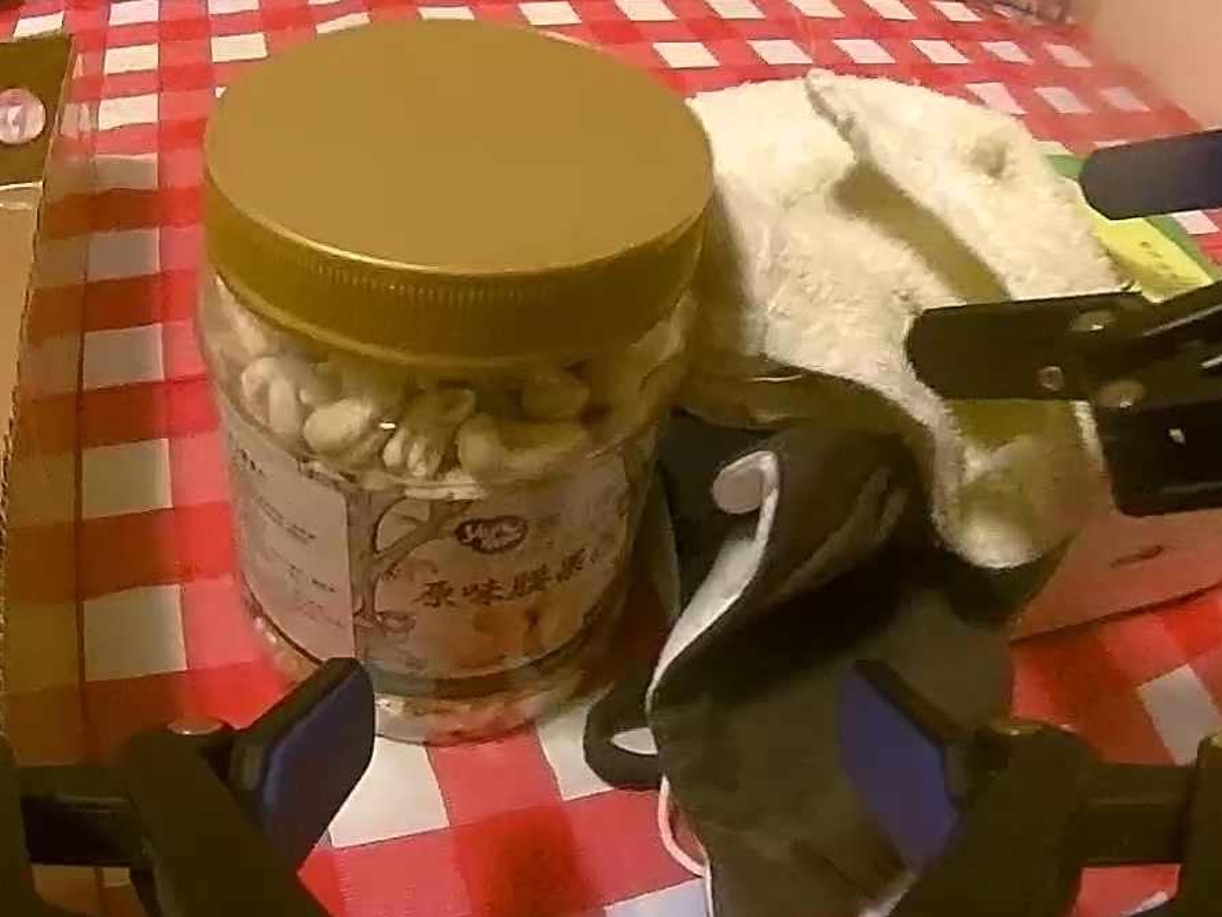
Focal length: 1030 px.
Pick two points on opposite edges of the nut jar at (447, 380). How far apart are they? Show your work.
Real size: about 8.6 cm
Edges: (210, 373), (676, 387)
Size in the image = sqrt((676 - 210)^2 + (387 - 373)^2) = 466 px
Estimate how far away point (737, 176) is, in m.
0.21
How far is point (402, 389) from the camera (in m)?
0.16
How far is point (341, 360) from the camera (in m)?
0.16
